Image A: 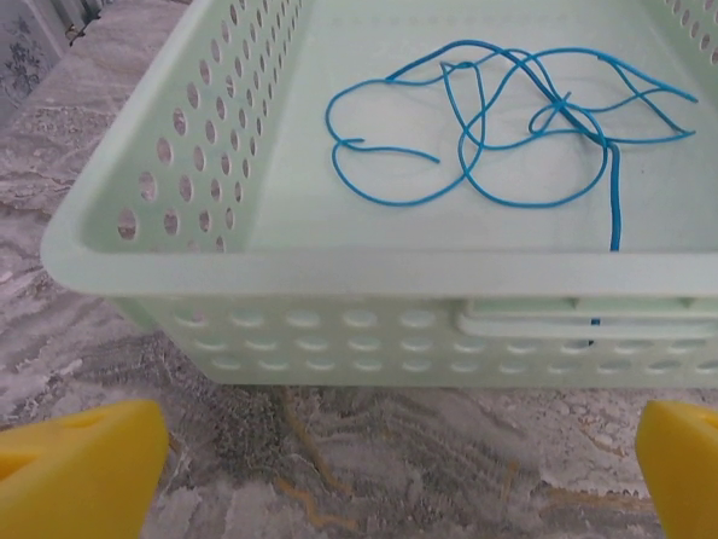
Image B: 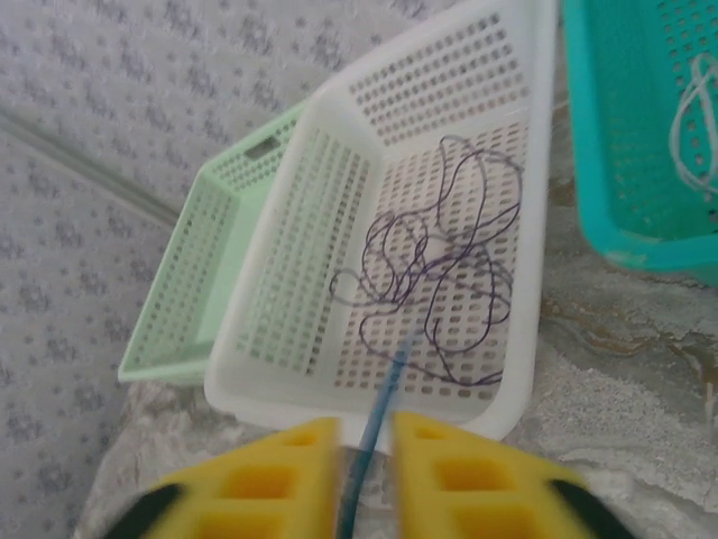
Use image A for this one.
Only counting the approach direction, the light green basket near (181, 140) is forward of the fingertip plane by 8.2 centimetres.
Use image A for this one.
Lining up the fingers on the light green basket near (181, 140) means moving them 7.0 centimetres to the left and 3.8 centimetres up.
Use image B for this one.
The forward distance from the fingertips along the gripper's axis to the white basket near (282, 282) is 29.0 centimetres.
